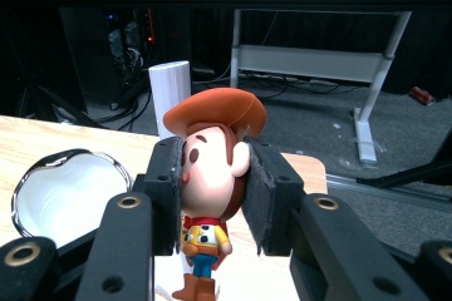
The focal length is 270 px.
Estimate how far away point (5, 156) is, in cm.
51.1
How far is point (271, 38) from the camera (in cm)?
172.3
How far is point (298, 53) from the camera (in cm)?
145.3
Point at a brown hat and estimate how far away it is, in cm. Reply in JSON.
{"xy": [227, 105], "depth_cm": 9.0}
